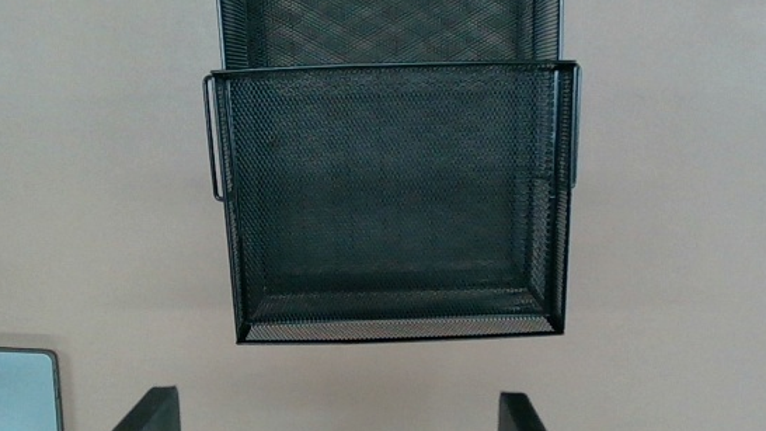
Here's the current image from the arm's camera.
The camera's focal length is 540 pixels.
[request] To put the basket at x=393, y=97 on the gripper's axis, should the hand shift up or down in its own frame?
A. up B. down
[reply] A
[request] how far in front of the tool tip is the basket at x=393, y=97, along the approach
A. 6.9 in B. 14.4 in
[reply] B
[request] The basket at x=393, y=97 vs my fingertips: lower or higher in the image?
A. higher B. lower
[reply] A
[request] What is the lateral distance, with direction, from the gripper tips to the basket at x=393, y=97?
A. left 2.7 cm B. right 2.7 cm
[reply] B
